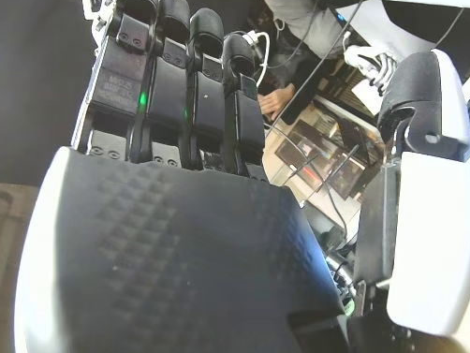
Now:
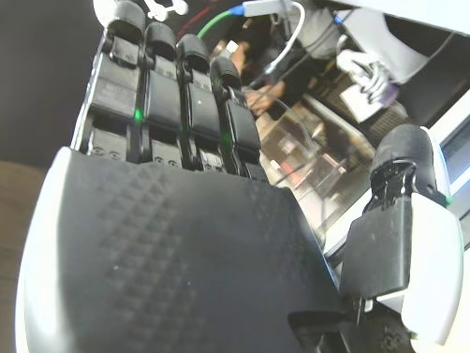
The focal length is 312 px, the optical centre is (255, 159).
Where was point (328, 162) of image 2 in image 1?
[346, 162]
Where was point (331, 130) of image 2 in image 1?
[347, 129]
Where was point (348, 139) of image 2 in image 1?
[365, 135]
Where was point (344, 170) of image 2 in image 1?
[363, 168]
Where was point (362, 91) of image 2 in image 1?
[372, 84]
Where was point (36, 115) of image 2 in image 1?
[60, 139]
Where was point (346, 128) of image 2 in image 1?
[362, 125]
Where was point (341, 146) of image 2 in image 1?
[358, 144]
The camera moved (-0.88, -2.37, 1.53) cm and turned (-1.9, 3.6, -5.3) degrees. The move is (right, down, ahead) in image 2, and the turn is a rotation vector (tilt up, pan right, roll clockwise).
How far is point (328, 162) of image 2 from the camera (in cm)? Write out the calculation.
In image 1: (346, 162)
Lens distortion: small
Corrected for the turn = (346, 162) rotated by (1.9, -3.6, 5.3) degrees = (325, 159)
Shift in x = 325 - 328 = -3 px, too small to triangulate
Depth: about 216.9 cm
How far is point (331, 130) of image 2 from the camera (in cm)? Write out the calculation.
In image 1: (347, 129)
Lens distortion: small
Corrected for the turn = (347, 129) rotated by (1.9, -3.6, 5.3) degrees = (329, 127)
Shift in y = 127 - 130 = -3 px, too small to triangulate
Depth: about 204.6 cm
